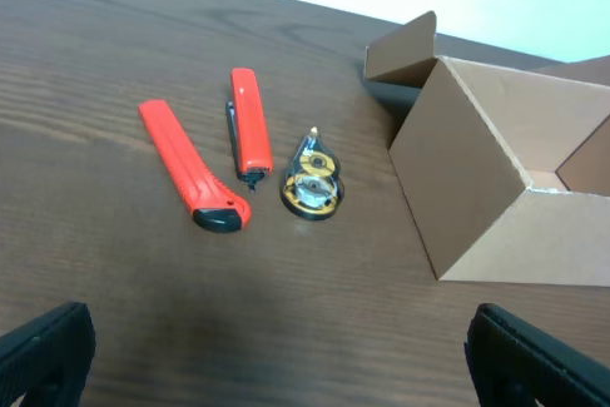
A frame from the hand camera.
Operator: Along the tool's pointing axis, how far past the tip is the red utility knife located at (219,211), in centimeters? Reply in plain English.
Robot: The approach depth from the fingertips to the red utility knife located at (219,211) is about 15.9 cm.
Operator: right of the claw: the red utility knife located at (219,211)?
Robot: no
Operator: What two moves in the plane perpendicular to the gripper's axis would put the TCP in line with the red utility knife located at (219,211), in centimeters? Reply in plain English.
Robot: In the tool frame, pointing the fingers straight at the red utility knife located at (219,211) calls for a shift of 3.7 cm to the left and 6.1 cm down.
